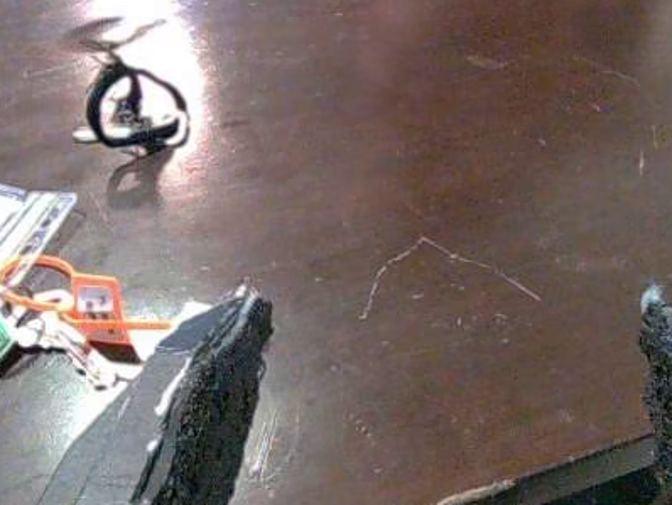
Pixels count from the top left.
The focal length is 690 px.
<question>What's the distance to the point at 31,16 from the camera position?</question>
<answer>0.355 m.</answer>
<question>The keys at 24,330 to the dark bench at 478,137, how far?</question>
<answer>0.183 m.</answer>
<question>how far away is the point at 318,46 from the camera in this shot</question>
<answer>0.335 m.</answer>
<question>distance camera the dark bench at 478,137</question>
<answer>0.280 m.</answer>
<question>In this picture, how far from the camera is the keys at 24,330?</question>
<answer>0.209 m.</answer>
